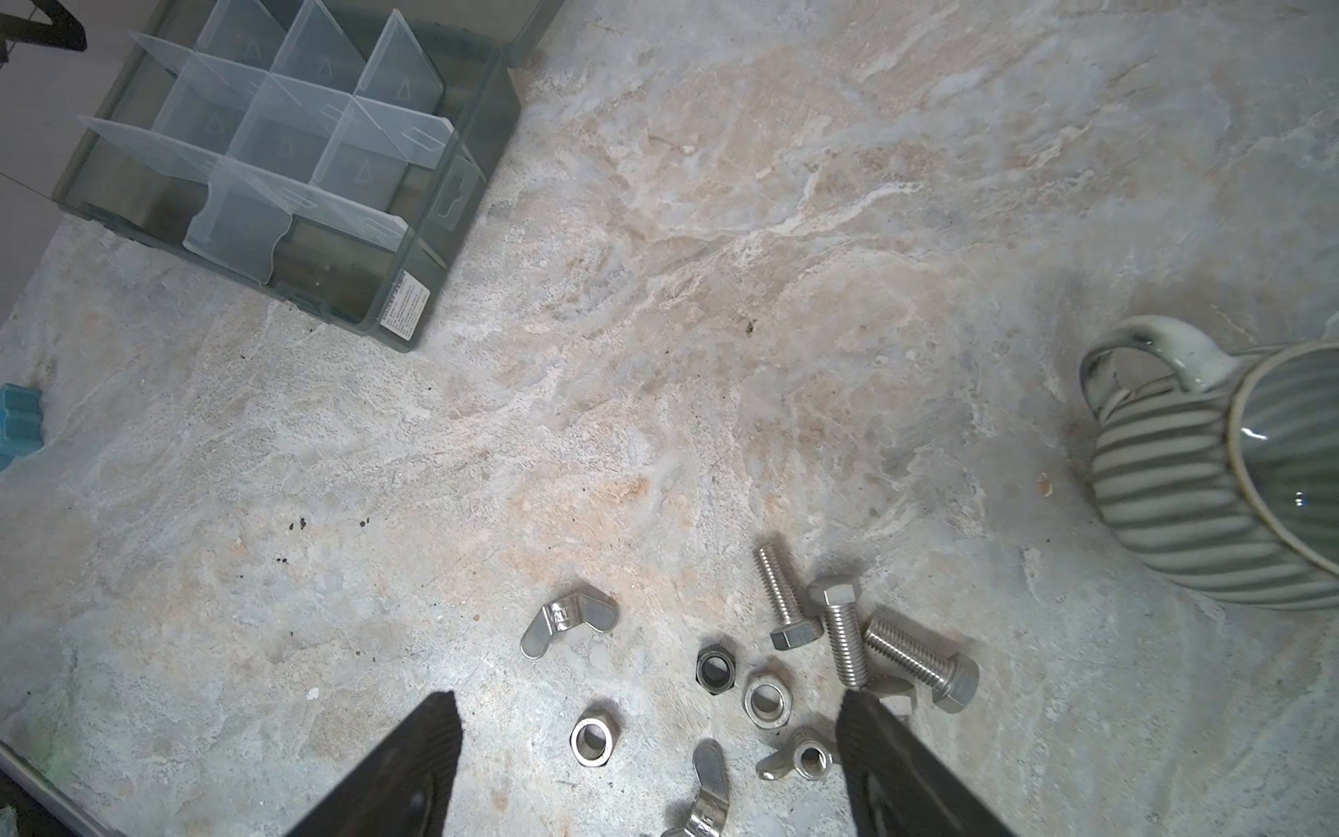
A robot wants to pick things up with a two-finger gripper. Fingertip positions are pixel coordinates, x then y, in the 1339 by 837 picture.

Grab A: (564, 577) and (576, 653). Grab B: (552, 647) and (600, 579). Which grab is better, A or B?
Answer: A

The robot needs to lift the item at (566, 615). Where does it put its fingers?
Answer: [[560, 576], [579, 651]]

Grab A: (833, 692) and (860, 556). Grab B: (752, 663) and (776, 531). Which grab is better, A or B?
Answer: A

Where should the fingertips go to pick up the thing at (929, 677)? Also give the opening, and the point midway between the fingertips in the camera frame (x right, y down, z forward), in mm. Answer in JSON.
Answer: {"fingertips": [[828, 686], [868, 563]], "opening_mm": 64, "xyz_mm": [107, 86, 249]}

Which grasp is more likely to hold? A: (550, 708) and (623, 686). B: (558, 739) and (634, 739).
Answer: B

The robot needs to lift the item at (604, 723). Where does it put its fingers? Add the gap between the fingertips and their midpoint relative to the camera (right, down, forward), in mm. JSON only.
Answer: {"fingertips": [[559, 739], [632, 730]], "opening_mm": 42, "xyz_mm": [-28, 148, 264]}

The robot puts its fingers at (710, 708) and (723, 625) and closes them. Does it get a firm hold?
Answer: Yes

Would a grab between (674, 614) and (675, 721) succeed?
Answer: No

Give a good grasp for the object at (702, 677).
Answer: [[693, 698], [740, 635]]

